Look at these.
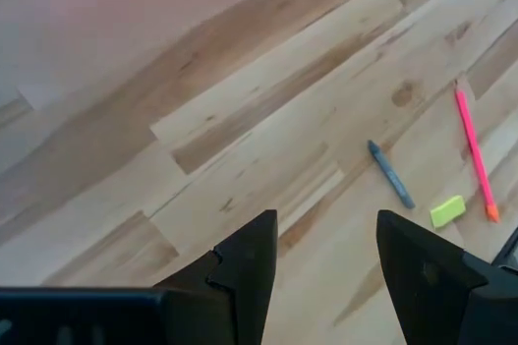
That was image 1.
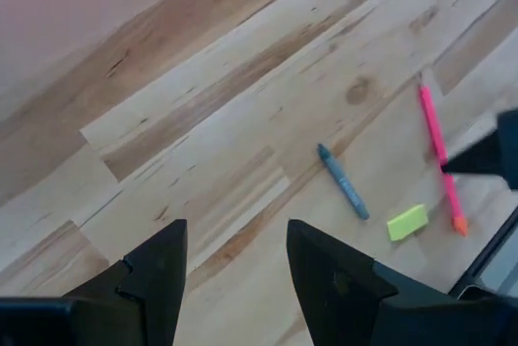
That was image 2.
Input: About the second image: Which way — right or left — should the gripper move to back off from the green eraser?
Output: left
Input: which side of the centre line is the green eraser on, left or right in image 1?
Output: right
